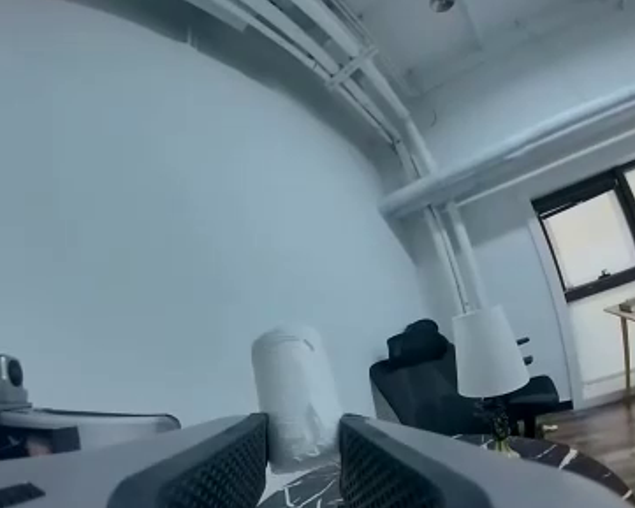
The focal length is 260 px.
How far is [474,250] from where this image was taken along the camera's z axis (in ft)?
7.389

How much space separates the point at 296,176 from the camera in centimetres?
141.7

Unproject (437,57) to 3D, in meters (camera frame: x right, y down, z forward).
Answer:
(1.222, -2.024, 2.275)

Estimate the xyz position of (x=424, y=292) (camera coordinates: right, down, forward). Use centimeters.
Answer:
(102.6, 35.9, 241.2)

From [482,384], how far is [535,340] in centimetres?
206.3

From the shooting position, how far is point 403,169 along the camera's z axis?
2.482 meters

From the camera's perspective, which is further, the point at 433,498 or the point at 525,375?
the point at 525,375

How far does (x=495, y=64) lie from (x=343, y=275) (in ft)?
8.571

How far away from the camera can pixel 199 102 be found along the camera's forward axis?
1.037m

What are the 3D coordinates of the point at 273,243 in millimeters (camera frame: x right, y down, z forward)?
(-183, -45, 1088)

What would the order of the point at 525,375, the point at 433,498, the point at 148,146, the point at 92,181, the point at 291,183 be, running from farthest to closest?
the point at 291,183
the point at 148,146
the point at 92,181
the point at 525,375
the point at 433,498

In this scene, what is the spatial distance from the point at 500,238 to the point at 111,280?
2.680m

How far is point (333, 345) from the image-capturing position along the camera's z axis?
115.2 cm

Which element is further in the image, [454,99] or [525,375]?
[454,99]

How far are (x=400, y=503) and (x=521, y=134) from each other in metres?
2.372

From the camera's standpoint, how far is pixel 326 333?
1148 millimetres

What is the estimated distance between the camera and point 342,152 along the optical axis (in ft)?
6.824

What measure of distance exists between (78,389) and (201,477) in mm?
654

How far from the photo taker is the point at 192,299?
0.726 m

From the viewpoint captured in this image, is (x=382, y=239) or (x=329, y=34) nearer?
(x=329, y=34)

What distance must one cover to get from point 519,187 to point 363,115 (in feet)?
5.075

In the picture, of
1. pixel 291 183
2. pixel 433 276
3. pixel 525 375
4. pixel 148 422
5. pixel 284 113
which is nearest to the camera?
pixel 148 422

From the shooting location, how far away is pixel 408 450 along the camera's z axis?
66 mm
